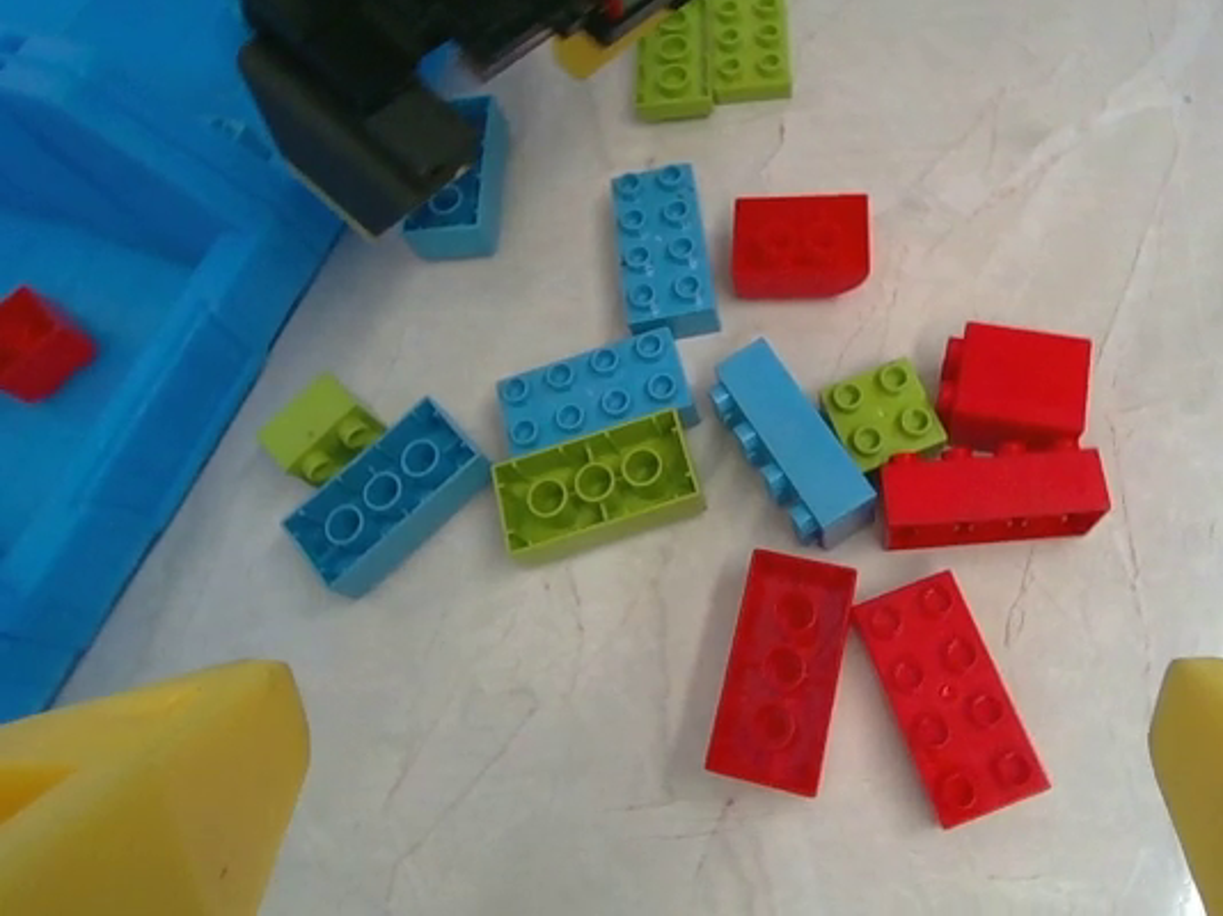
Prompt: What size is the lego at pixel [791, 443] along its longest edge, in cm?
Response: roughly 6.7 centimeters

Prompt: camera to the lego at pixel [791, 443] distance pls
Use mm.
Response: roughly 275 millimeters

